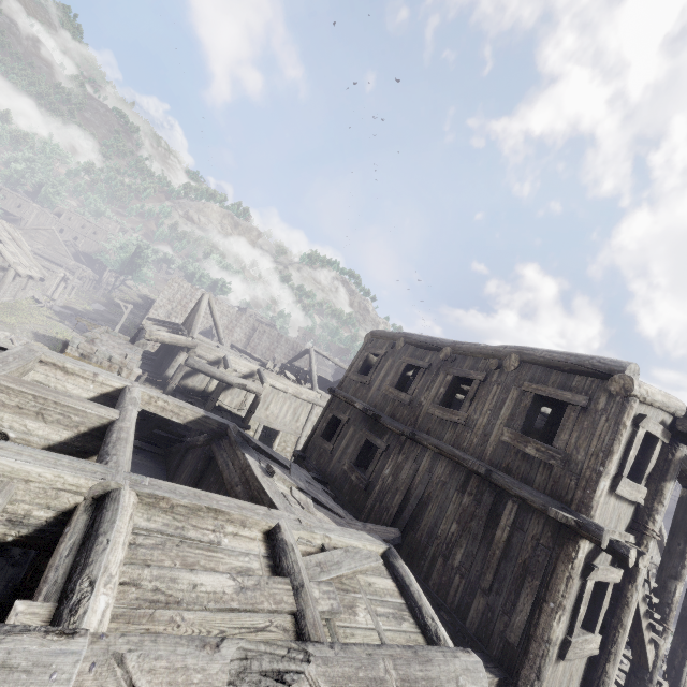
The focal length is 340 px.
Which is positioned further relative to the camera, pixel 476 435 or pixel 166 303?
pixel 166 303

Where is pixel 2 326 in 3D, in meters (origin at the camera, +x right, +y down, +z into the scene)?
(-25.13, -1.23, 25.33)

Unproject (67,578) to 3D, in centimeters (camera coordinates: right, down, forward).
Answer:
(-241, 204, 299)

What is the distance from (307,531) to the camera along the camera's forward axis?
5129 millimetres

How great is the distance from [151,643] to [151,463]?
10.9 m

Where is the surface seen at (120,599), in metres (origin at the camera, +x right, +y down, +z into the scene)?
(-1.97, 2.26, 3.03)

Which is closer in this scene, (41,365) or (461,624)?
(461,624)

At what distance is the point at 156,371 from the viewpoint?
21859 mm

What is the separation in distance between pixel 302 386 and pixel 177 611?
20.8m

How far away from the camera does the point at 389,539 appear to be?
7289 millimetres

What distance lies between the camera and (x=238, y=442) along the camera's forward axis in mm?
7891

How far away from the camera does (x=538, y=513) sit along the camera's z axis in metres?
6.24

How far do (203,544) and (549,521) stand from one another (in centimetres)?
569

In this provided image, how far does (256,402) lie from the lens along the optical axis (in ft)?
66.1

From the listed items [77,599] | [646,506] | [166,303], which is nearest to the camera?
[77,599]

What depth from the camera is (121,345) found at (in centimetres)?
1562

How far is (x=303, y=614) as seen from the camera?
3.73 m

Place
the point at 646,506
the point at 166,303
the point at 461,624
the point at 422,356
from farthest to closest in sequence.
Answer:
the point at 166,303 → the point at 422,356 → the point at 646,506 → the point at 461,624

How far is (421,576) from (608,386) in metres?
5.37

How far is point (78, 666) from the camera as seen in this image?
2152 millimetres

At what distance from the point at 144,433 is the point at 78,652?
937 centimetres

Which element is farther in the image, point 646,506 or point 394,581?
point 646,506

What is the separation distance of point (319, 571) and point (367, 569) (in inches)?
34.5
